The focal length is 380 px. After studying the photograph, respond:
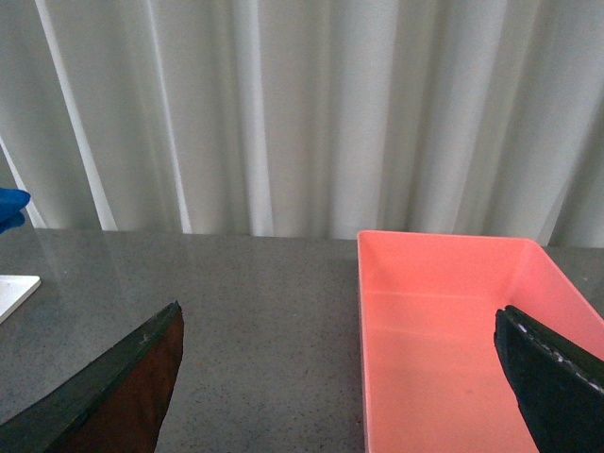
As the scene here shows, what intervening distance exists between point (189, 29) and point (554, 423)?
0.648 metres

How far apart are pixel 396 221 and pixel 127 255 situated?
50.7cm

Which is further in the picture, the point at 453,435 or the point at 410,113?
the point at 410,113

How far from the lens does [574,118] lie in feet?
1.851

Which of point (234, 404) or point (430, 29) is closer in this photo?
point (234, 404)

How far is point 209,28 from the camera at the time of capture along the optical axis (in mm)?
588

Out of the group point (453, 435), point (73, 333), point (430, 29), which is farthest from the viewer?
point (430, 29)

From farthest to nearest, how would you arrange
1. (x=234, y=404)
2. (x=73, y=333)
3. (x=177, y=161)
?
(x=177, y=161), (x=73, y=333), (x=234, y=404)

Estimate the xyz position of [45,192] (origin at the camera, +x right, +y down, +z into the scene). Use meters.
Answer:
(-0.506, -0.077, 0.733)

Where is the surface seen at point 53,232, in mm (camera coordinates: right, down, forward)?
(-501, 3, 749)

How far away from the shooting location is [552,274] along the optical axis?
1.507 ft

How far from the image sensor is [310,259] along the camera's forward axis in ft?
2.194

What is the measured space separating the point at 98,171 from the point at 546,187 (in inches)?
31.10

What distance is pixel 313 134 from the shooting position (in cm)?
65.4

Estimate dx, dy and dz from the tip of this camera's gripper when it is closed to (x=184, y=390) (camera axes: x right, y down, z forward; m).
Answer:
(-0.143, 0.160, 0.327)

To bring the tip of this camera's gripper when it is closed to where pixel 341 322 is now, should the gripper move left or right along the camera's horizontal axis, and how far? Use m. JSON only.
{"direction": "right", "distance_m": 0.046}

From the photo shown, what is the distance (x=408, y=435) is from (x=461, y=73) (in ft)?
1.614

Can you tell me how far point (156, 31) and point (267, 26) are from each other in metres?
0.166

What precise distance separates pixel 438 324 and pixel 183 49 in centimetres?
55.9

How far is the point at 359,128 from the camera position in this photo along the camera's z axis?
619mm

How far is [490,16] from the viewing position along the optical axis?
49.9cm

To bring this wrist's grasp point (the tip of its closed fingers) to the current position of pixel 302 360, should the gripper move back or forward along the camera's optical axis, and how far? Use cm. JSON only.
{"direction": "forward", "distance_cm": 36.6}

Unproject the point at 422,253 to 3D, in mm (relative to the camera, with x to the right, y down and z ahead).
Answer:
(172, 32, 540)

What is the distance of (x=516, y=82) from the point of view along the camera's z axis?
581mm

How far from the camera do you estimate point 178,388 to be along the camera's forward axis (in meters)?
0.430

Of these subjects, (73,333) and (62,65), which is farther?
(62,65)

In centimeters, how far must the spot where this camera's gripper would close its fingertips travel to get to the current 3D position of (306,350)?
40.1
